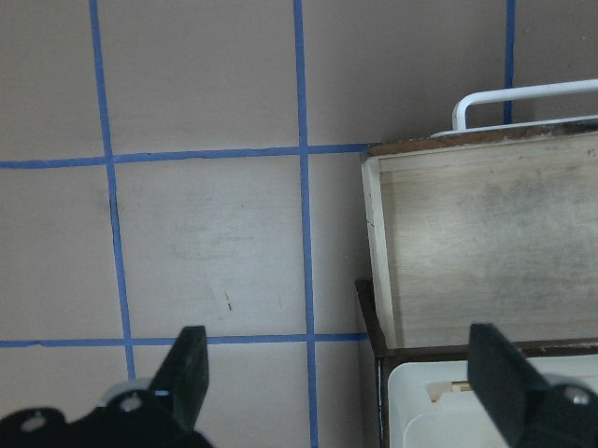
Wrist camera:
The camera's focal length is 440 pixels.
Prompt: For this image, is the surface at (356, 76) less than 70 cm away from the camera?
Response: yes

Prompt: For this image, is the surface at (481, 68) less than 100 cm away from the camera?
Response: yes

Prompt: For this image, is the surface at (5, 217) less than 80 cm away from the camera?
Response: yes

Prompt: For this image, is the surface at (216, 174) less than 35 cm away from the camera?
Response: no

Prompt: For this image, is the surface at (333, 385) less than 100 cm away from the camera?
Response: yes

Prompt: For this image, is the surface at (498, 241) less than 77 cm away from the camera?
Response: yes

